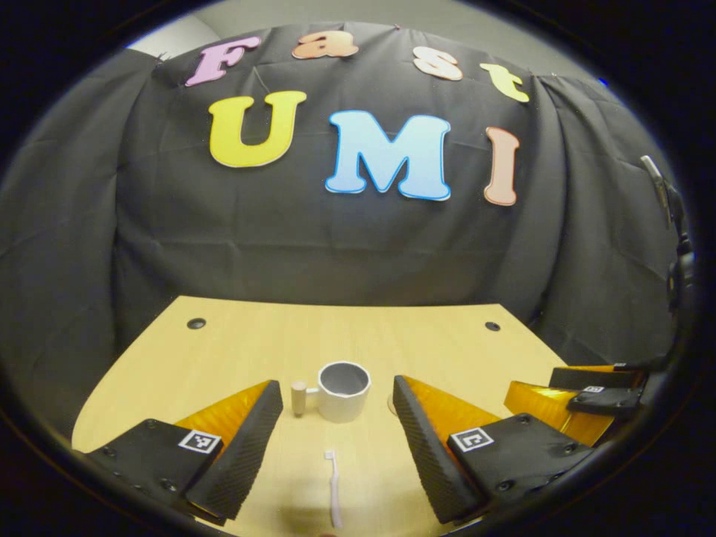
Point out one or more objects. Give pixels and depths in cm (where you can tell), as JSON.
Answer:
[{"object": "toothbrush", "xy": [334, 495]}, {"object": "desktop", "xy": [243, 350], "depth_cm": 48.0}, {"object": "cup", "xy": [344, 391]}]

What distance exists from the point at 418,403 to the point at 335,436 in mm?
313

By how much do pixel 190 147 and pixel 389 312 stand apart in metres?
0.904

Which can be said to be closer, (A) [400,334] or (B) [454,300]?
(A) [400,334]

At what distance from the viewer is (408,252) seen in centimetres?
74.4

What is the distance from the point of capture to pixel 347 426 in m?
0.327

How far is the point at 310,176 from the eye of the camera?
0.629 m

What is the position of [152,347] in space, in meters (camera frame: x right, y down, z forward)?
(-0.511, 0.226, 0.401)

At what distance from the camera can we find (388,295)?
78.6cm

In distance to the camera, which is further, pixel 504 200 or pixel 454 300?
pixel 454 300

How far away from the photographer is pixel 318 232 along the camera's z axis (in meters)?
0.693

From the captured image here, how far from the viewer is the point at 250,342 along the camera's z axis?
1.690ft

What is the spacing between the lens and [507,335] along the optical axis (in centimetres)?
62.7

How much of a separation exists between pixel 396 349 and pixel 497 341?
1.058 ft

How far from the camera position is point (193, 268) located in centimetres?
68.1

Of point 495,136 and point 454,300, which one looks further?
point 454,300

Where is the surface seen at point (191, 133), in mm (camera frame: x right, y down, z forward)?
(-528, -519, 516)

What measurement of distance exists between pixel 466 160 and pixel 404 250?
1.305 ft
